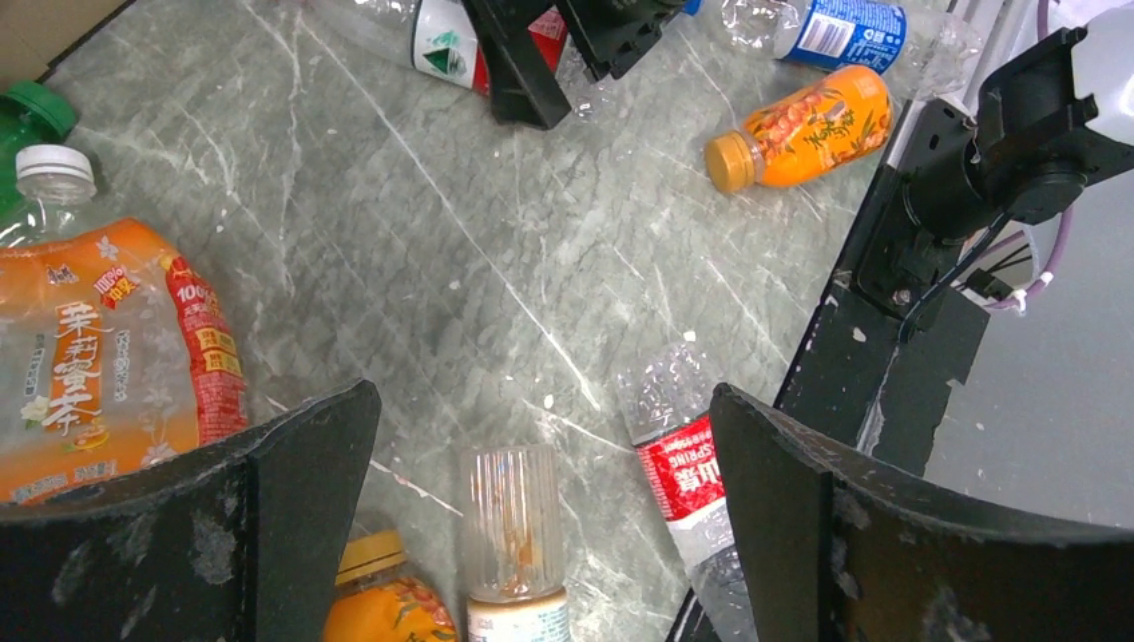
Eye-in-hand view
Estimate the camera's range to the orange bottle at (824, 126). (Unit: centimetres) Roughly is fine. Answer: 38 cm.
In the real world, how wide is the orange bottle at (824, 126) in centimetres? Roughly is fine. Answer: 6 cm.
